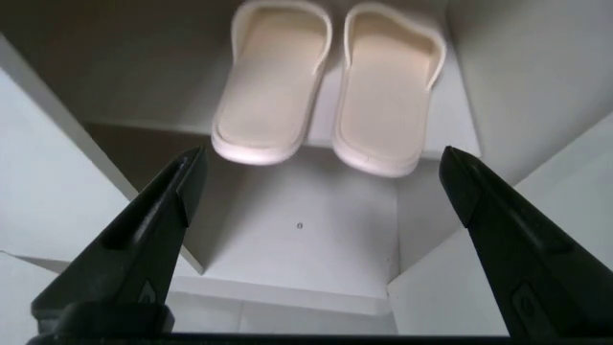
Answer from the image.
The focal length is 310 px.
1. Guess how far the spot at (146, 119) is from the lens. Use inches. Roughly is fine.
The depth is 10 in.
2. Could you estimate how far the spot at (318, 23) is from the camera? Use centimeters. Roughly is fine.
27 cm.
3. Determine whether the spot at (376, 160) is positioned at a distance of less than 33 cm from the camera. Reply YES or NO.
YES
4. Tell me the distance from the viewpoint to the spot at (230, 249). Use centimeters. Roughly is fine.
Somewhere near 41 cm.
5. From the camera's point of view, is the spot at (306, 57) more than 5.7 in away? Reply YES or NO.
YES
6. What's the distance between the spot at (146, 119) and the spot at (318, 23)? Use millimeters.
They're about 165 mm apart.
